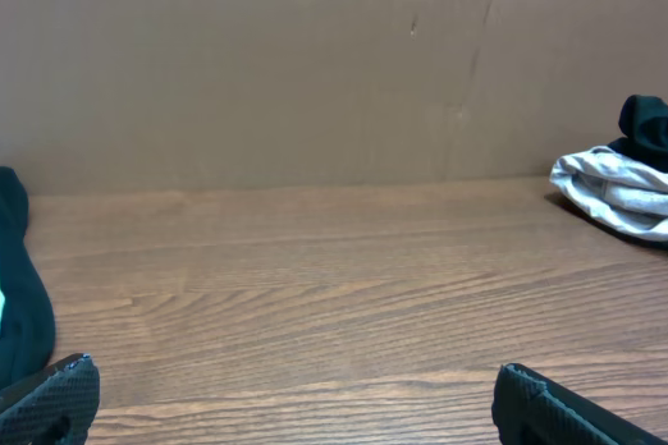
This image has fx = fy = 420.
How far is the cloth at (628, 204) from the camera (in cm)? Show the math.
Actual size: about 8.5 cm
Edges: (620, 232), (642, 164)
Size in pixels = sqrt((642 - 620)^2 + (232 - 164)^2) = 71 px
Depth = focal length * actual size / size in pixels = 420 * 8.5 / 71 = 50.3 cm
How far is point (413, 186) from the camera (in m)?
0.64
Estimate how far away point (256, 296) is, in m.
0.40
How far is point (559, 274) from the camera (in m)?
0.44
